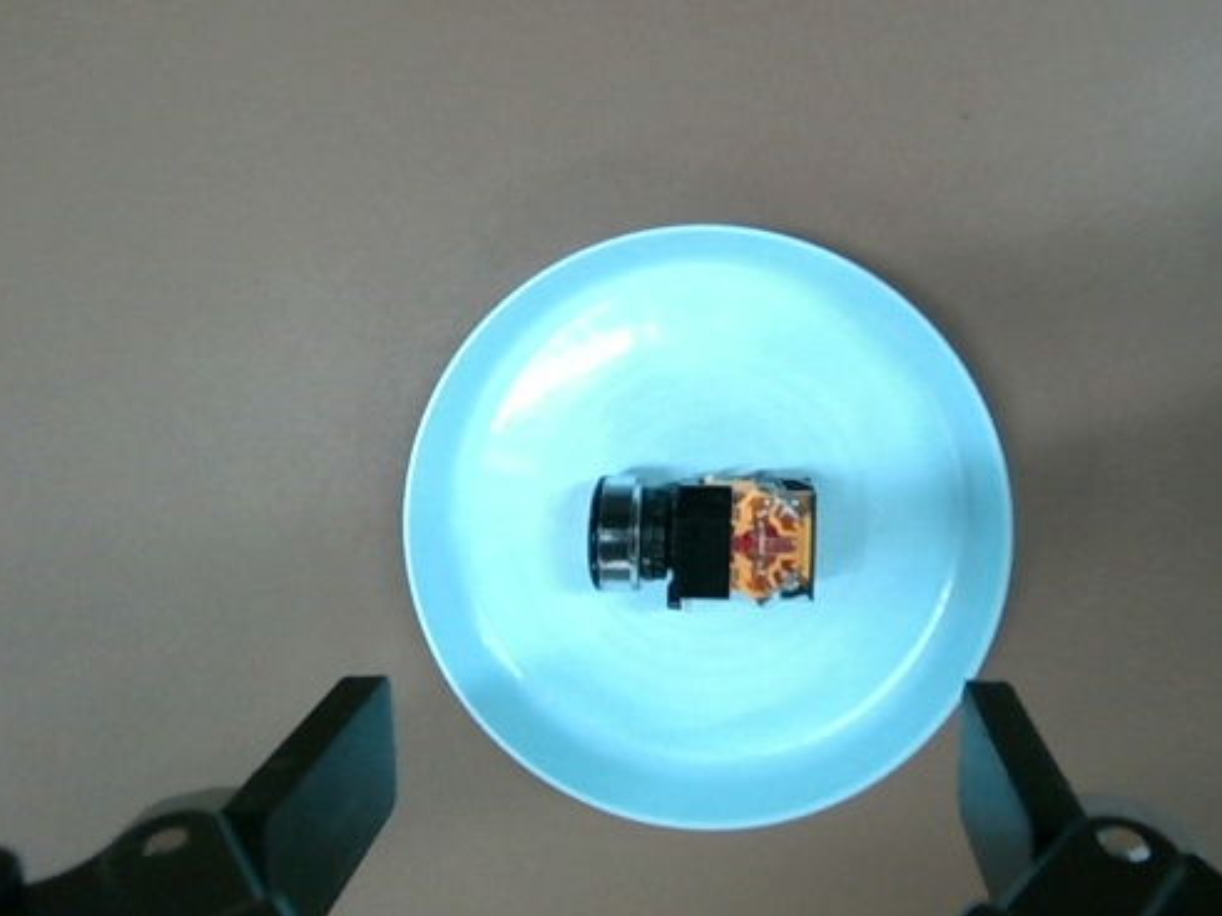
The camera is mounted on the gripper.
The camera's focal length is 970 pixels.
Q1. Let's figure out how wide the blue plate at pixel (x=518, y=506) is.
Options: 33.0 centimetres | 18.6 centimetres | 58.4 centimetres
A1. 18.6 centimetres

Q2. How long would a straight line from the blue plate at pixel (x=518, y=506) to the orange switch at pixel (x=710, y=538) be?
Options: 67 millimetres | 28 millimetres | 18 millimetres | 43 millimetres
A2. 67 millimetres

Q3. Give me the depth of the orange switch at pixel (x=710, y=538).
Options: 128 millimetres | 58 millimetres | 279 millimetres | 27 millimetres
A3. 279 millimetres

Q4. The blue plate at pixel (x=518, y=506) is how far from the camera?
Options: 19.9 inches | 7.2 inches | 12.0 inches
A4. 12.0 inches

